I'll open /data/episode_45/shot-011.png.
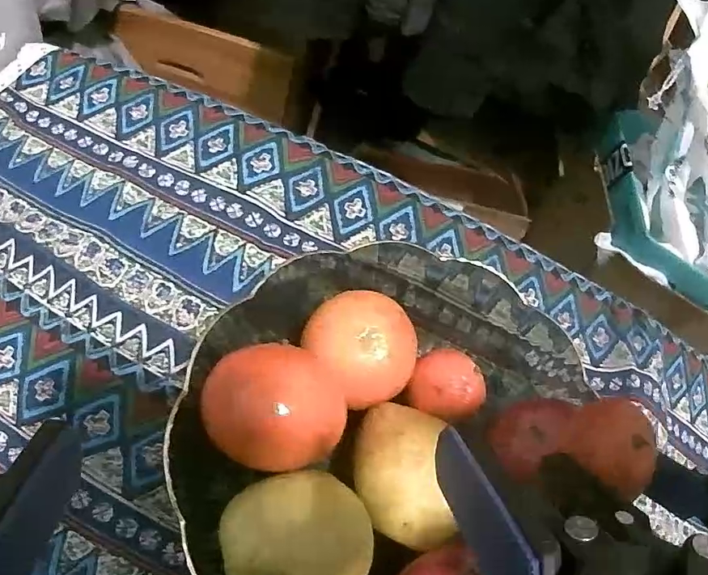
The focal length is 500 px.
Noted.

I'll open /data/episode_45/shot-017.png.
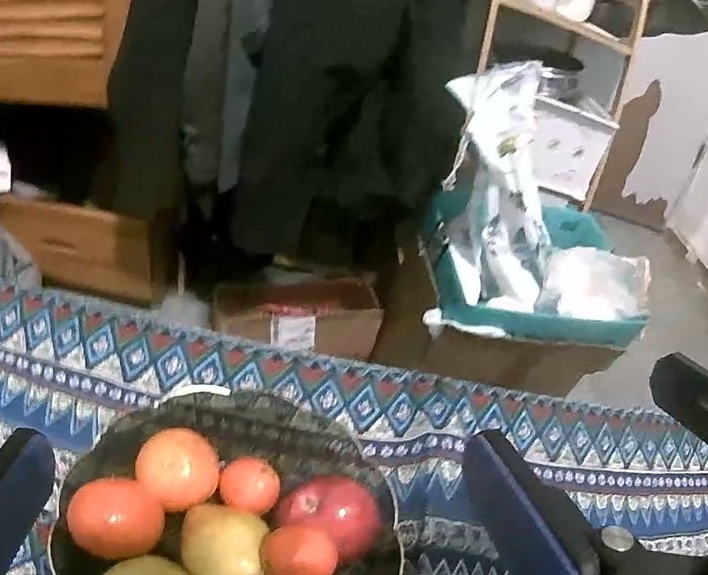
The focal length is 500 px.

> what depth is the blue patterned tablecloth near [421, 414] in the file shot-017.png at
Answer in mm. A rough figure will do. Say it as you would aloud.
Four hundred twenty-eight millimetres.
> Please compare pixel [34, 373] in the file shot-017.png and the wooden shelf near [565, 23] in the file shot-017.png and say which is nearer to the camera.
Pixel [34, 373] in the file shot-017.png.
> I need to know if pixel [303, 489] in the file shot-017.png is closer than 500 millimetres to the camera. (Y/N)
Y.
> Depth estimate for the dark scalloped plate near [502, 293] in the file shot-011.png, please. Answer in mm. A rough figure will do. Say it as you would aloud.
Two hundred ninety-nine millimetres.
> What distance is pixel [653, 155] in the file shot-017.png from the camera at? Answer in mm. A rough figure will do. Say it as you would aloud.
One thousand six hundred fifty-two millimetres.
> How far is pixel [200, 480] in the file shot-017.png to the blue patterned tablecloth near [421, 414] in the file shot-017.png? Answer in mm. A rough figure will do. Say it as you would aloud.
One hundred ninety-nine millimetres.
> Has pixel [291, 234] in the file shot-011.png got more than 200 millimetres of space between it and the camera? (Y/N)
Y.
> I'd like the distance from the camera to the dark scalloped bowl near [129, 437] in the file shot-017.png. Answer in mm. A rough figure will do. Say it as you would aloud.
Three hundred thirty-three millimetres.
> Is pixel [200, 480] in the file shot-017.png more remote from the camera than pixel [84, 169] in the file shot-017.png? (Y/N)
N.
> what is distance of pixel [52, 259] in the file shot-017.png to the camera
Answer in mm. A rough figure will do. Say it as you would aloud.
Eight hundred thirty-one millimetres.
